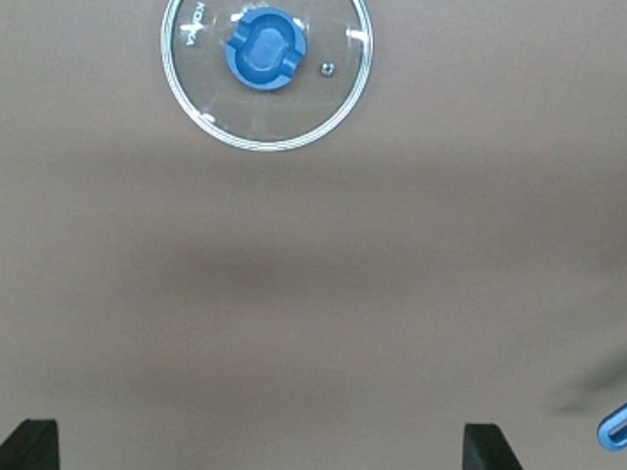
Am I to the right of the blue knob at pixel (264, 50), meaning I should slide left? yep
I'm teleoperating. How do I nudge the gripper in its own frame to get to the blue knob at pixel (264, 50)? left: 0.024 m, then up: 0.127 m, then forward: 0.371 m
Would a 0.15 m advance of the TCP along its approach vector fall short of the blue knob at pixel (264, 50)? yep
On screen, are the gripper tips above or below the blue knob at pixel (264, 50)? below
